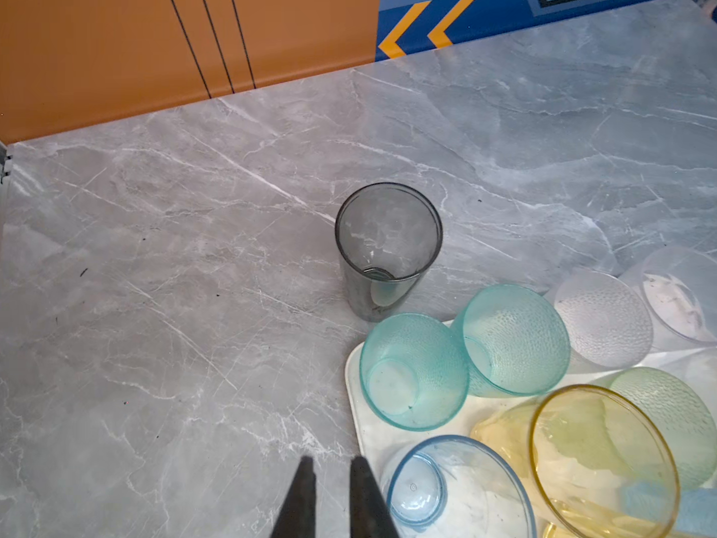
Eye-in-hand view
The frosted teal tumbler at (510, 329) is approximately 77 mm in width.
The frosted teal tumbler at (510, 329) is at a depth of 252 mm.
